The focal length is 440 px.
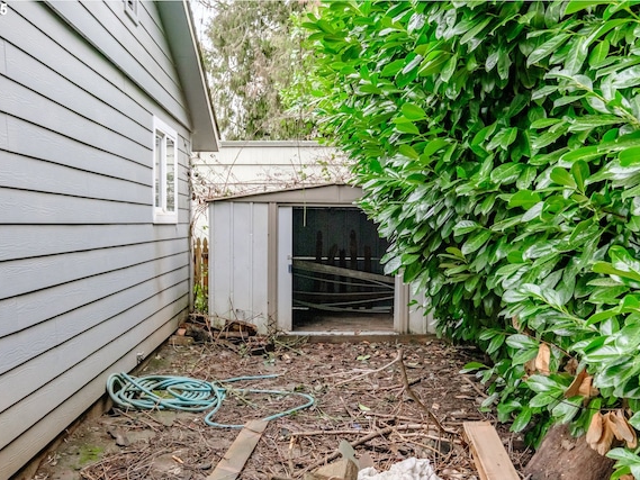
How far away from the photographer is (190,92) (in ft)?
19.1

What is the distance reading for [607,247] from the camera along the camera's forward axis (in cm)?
144

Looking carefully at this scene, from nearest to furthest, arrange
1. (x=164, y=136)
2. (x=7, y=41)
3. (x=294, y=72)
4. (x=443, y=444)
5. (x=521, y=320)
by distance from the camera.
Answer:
(x=521, y=320)
(x=7, y=41)
(x=443, y=444)
(x=164, y=136)
(x=294, y=72)

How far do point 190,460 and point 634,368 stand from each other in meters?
2.40

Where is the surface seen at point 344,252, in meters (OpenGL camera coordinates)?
(0.38, -0.19, -6.67)

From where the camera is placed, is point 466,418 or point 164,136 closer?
point 466,418

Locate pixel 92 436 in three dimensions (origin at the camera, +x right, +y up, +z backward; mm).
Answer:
(-1526, -1322, -2914)

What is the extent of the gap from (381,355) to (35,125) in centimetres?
391

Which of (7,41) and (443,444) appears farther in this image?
(443,444)

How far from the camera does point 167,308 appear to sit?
4.99 metres

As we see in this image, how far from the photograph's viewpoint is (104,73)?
3.42 metres

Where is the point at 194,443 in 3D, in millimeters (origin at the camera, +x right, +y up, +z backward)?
(-825, -1334, -2848)

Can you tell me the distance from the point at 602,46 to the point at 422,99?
0.99 meters

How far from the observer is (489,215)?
224 centimetres

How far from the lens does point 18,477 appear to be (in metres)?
2.31

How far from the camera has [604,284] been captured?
1.31 m

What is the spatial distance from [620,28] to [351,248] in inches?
212

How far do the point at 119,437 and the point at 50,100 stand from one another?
7.22 feet

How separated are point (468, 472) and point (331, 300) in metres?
4.36

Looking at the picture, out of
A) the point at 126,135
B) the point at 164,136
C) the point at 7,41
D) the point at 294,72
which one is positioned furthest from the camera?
the point at 294,72

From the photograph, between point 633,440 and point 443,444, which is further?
point 443,444

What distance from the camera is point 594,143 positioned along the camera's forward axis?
153cm

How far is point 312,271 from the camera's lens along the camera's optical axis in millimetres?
6198
